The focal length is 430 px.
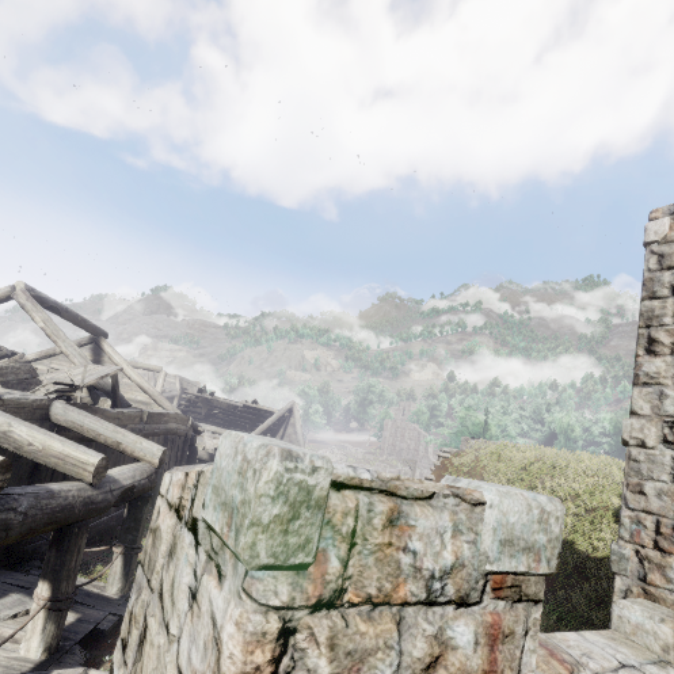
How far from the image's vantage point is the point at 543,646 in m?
3.03

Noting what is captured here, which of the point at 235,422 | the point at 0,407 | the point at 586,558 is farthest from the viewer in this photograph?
the point at 235,422

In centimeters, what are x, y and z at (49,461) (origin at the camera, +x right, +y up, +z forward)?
(-411, -181, 611)

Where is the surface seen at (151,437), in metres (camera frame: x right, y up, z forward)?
(-6.09, -3.35, 14.06)

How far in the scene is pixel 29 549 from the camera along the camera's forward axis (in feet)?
27.3

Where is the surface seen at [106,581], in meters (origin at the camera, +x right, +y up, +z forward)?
(-4.57, -4.87, 8.35)

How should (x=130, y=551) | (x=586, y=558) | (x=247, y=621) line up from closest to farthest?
(x=247, y=621) < (x=130, y=551) < (x=586, y=558)

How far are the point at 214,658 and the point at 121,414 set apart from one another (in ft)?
39.2

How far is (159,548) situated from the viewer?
186 cm

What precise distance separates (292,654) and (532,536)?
101 centimetres

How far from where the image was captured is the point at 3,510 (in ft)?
14.4

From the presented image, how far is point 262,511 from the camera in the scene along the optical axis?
1081 millimetres

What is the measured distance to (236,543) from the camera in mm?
1117

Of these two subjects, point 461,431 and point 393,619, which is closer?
point 393,619

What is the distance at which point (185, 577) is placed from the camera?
1484mm

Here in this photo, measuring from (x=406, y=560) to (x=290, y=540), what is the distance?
447 millimetres

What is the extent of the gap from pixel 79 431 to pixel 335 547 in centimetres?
885

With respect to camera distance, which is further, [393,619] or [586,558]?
[586,558]

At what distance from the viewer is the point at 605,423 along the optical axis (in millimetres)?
50224

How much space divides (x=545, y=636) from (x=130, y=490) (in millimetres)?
6620

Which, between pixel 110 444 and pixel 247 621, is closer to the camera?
pixel 247 621

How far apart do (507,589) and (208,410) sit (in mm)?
31671

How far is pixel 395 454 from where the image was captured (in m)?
66.2
